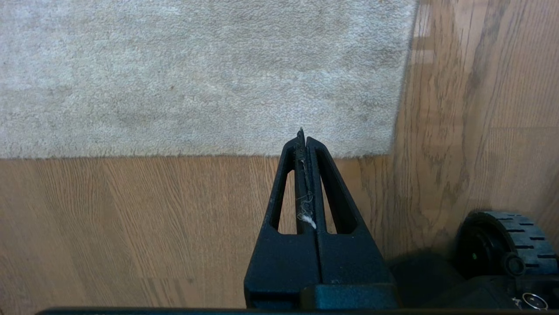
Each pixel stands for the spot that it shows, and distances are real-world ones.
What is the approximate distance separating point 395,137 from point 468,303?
24.9 cm

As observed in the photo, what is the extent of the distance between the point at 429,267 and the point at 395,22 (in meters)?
0.401

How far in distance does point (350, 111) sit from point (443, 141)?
0.171 meters

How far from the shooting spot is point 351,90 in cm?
41.3

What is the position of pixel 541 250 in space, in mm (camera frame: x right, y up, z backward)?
(371, -121, -395)

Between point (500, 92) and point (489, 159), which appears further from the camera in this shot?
point (489, 159)

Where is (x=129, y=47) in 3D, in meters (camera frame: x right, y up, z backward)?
(-0.219, 0.170, -0.407)

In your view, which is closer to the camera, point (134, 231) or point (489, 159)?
point (489, 159)

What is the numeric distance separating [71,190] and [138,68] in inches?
11.30

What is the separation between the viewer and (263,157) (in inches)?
18.98

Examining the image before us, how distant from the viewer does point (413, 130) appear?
1.488 ft

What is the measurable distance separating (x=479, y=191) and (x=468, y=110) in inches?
6.16

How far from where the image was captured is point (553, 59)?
0.399m

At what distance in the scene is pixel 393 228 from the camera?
0.535 metres

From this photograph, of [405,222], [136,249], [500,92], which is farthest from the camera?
[136,249]

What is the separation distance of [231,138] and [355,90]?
20.6 cm

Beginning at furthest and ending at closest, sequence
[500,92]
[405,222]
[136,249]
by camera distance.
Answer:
[136,249]
[405,222]
[500,92]

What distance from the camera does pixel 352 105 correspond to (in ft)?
1.379

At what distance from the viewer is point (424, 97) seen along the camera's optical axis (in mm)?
431

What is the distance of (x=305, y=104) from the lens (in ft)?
1.397

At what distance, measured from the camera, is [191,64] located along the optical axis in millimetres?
413

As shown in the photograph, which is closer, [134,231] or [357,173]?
[357,173]

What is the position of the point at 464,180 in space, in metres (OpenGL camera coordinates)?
(0.321, -0.029, -0.486)
